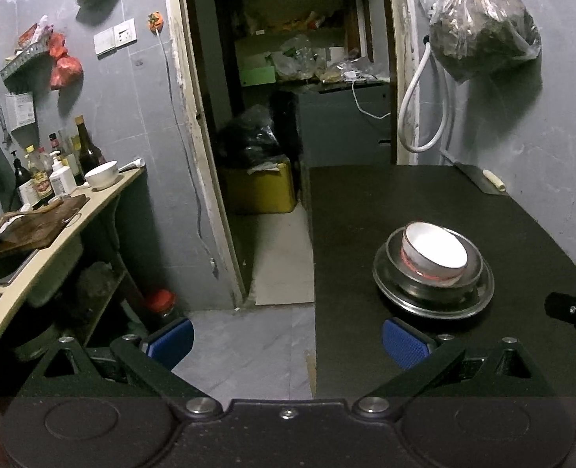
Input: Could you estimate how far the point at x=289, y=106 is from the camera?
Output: Around 1816 millimeters.
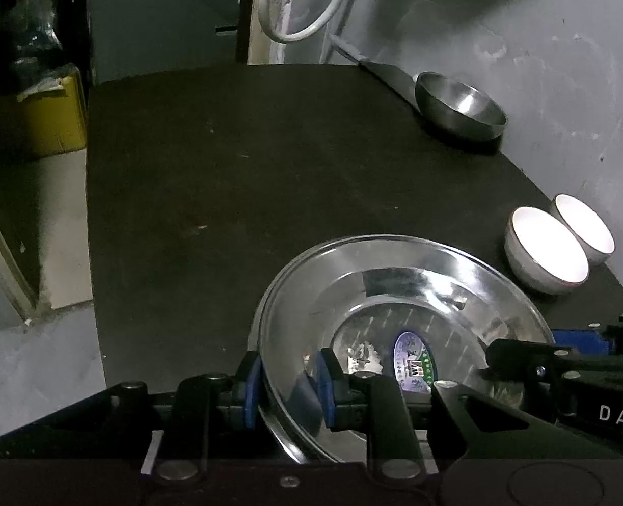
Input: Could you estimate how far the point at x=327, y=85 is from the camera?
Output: Around 475 millimeters.
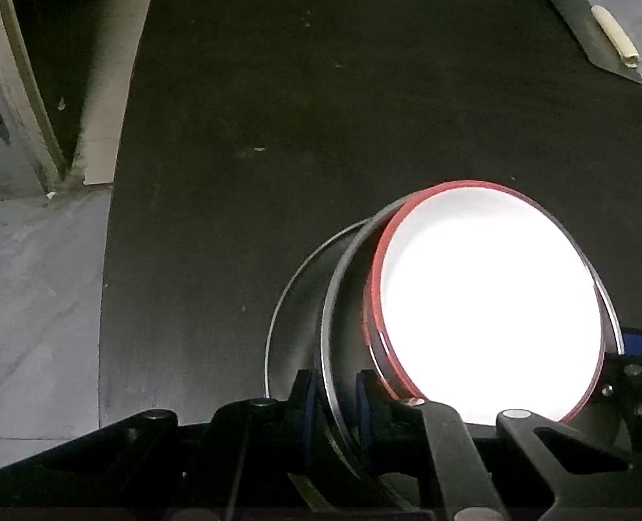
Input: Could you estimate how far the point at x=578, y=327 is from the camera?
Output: Around 142 millimeters.
